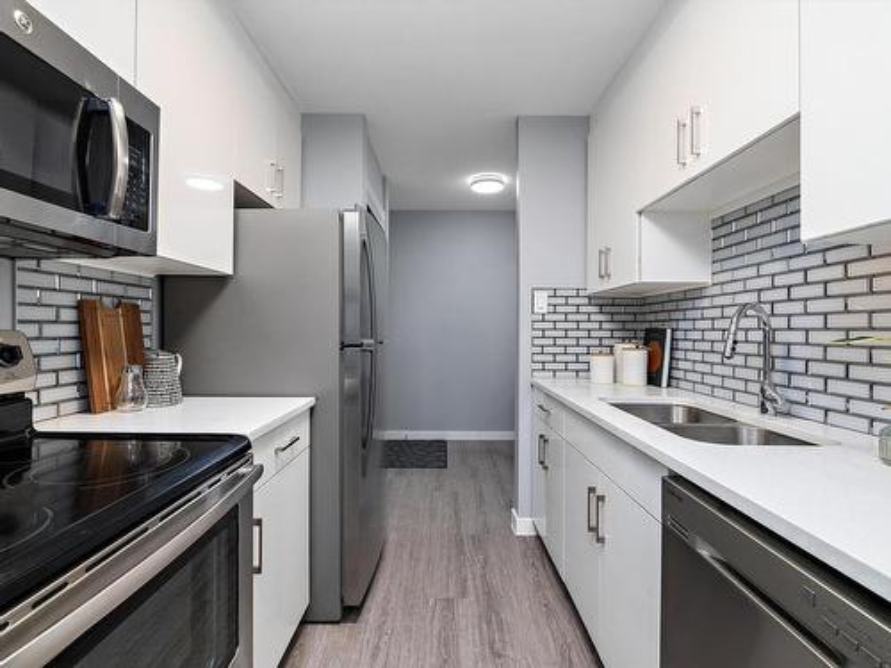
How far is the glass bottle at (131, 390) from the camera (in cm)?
159.9
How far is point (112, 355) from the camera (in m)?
1.59
